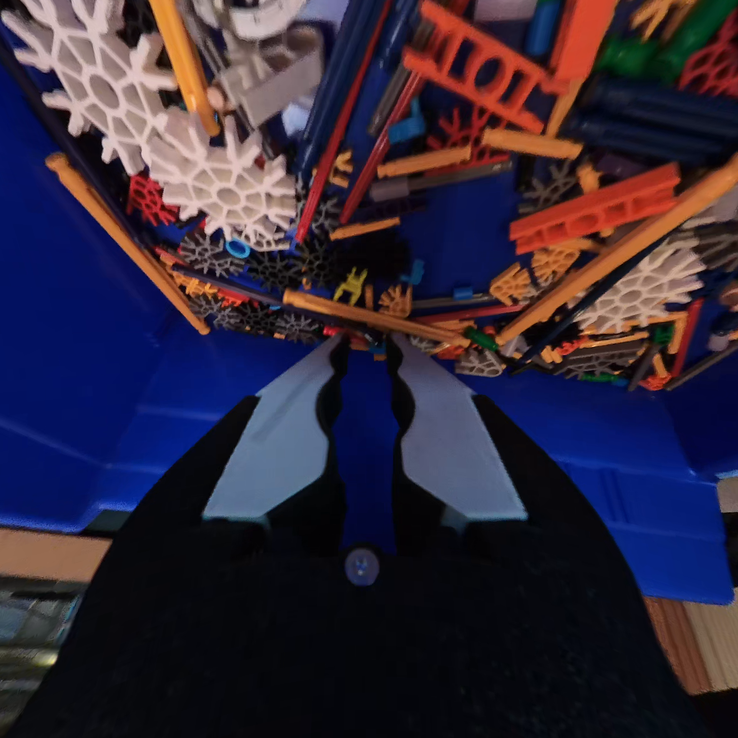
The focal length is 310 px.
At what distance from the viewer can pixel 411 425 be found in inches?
3.32

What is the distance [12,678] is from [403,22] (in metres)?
6.229

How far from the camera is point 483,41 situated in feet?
0.200

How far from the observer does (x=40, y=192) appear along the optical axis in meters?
0.088

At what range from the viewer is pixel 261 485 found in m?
0.069

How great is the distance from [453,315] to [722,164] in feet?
0.264

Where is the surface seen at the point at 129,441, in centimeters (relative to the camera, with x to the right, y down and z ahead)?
(-10.4, 3.1, 13.5)

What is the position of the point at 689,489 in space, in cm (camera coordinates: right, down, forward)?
(15.5, 5.9, 15.0)

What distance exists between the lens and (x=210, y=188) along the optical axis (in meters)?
0.086

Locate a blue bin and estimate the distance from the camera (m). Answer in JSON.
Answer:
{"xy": [120, 399], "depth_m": 0.131}

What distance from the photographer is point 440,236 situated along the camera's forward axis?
0.349 ft

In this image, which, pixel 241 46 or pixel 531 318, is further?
pixel 531 318

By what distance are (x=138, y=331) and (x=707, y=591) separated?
26.7 centimetres

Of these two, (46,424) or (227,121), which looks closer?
(227,121)

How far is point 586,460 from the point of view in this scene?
0.495 feet

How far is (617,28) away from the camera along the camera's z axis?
0.207ft

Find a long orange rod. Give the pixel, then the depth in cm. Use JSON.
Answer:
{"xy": [371, 315], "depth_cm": 13.1}

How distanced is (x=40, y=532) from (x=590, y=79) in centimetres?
43.5

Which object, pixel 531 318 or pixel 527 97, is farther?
pixel 531 318
